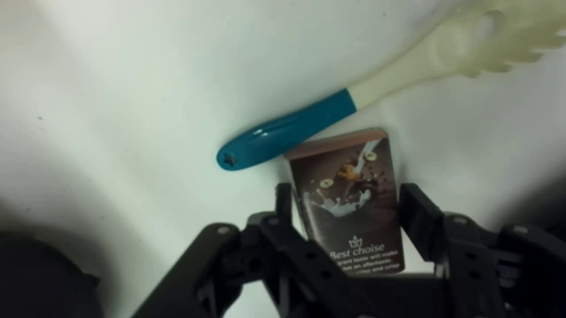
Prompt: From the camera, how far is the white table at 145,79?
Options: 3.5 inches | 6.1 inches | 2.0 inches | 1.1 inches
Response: 6.1 inches

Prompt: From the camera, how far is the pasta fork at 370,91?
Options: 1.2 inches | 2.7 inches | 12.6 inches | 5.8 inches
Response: 5.8 inches

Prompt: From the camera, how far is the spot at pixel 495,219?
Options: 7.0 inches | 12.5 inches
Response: 7.0 inches

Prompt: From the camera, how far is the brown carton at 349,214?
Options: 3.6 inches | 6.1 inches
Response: 6.1 inches

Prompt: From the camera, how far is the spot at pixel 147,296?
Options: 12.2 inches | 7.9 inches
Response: 7.9 inches

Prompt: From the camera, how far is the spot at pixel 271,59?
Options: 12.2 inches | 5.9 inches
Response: 5.9 inches

